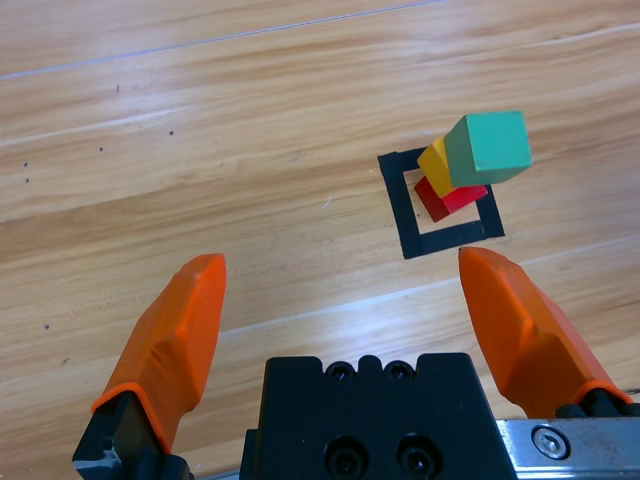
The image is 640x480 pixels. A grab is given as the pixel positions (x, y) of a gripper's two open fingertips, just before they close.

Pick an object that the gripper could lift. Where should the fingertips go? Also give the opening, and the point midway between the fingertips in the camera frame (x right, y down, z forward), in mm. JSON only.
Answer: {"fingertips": [[445, 117], [513, 195]], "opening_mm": 76, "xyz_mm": [118, -64, 290]}

